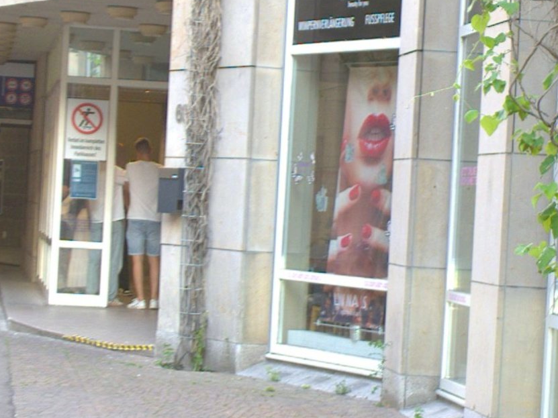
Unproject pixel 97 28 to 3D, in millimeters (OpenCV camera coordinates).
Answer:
(-1996, -1981, 25334)

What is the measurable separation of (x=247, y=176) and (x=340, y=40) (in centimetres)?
140

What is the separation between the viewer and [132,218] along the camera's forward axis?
25790mm

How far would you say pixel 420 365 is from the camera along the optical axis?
1590cm

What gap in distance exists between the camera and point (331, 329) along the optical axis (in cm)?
1838

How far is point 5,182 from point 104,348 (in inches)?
663

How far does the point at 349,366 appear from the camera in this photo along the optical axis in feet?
58.2

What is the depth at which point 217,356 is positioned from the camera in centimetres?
1908

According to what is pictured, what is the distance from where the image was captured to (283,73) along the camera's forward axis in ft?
61.2

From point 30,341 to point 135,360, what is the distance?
2.10m

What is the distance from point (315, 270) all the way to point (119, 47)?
766cm

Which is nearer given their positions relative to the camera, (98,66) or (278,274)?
(278,274)

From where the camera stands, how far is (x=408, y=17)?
1733cm

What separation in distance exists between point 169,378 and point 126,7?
5889 mm

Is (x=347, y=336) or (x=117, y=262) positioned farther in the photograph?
(x=117, y=262)

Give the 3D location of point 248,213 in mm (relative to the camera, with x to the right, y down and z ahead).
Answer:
(-246, 41, 18742)

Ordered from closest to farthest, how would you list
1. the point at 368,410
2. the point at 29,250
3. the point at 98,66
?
the point at 368,410 < the point at 98,66 < the point at 29,250

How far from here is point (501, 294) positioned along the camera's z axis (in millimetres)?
13225

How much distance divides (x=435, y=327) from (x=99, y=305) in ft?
30.2

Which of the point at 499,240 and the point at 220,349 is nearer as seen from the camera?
the point at 499,240

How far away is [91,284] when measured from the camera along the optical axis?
27.5 m

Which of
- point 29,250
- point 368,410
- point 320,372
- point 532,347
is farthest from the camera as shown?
point 29,250

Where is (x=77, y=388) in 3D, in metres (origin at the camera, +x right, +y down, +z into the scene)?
(-1.43, 1.27, 16.34)
